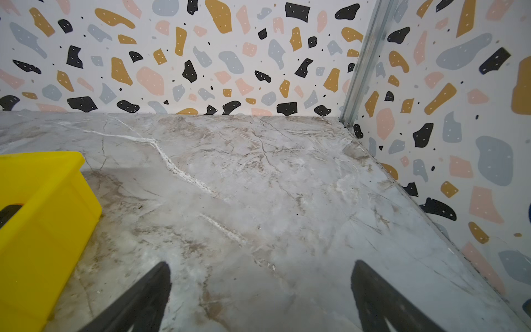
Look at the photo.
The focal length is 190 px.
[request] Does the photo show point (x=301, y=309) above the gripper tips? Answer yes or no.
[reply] No.
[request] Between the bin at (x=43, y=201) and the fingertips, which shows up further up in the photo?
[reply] In the photo, the bin at (x=43, y=201) appears further up.
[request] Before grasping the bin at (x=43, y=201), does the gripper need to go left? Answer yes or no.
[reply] Yes.
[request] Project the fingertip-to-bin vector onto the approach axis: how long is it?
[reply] 5.6 cm ahead.
